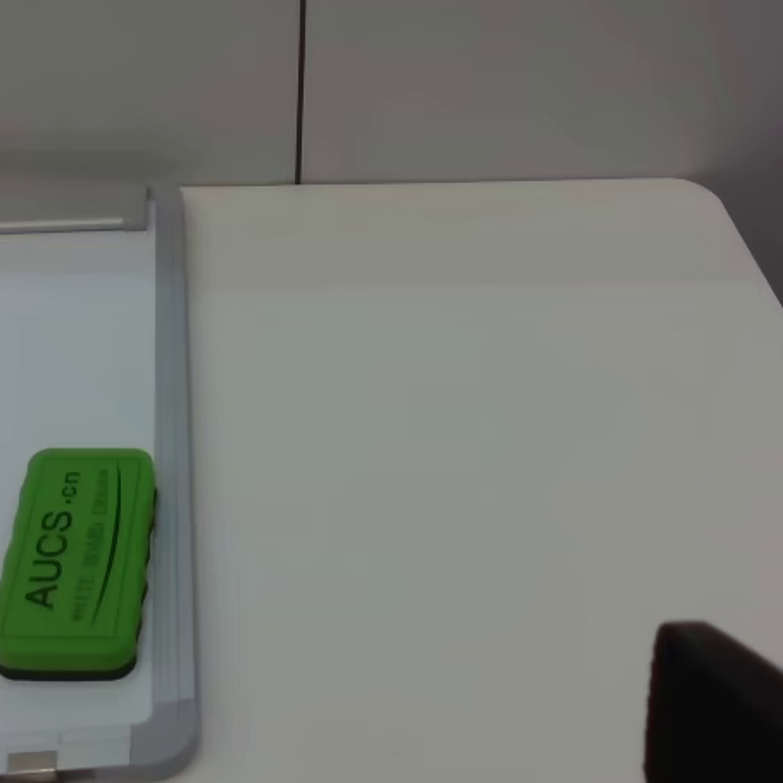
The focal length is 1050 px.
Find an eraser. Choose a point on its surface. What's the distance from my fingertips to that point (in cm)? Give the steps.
Where the fingertips would meet: pixel (282, 678), depth ≈ 12.0 cm
Eraser: pixel (75, 559), depth ≈ 44.3 cm
Forward = object depth − fingertip depth = 44.3 − 12.0 = 32.3 cm
Right of the fingertips ≈ -8.1 cm
Down from the fingertips ≈ 3.0 cm
Total distance = √(forward² + right² + down²) = √(32.3² + (-8.1)² + 3.0²) = 33.4 cm
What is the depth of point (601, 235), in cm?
64.3
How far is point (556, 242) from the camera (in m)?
0.639
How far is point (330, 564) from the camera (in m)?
0.469
